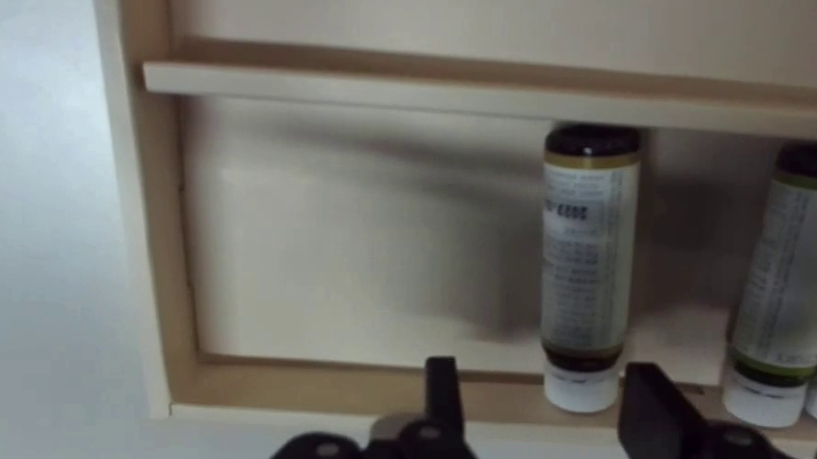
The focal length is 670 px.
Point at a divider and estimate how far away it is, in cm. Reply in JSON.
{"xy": [474, 95], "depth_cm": 15.9}
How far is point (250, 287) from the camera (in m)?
0.199
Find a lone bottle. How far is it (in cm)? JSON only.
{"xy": [592, 251], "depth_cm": 17.5}
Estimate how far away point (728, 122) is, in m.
0.163
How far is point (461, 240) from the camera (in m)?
0.195
